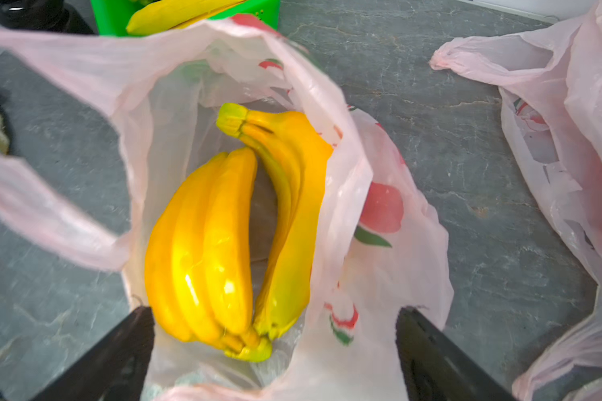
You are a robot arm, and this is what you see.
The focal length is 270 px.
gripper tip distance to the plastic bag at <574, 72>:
0.403 meters
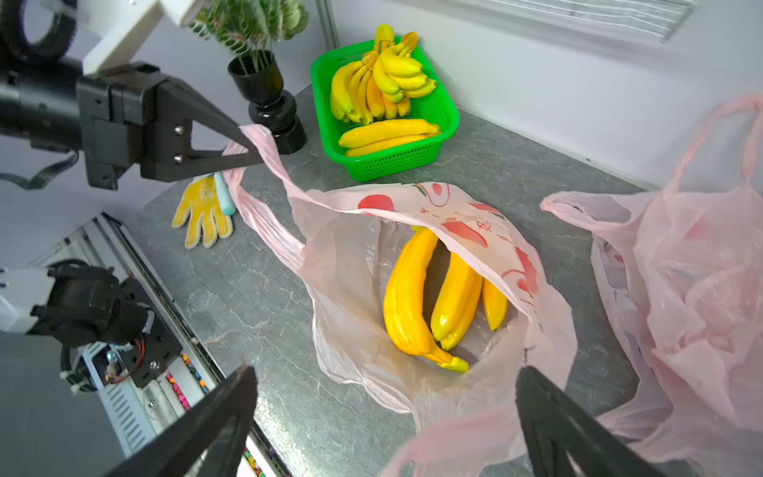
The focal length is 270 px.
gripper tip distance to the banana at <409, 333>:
0.254 meters
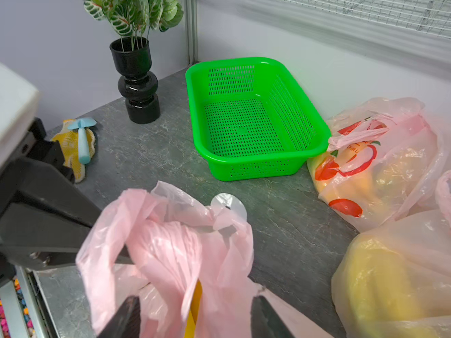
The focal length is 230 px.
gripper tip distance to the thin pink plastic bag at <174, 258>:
0.025 meters
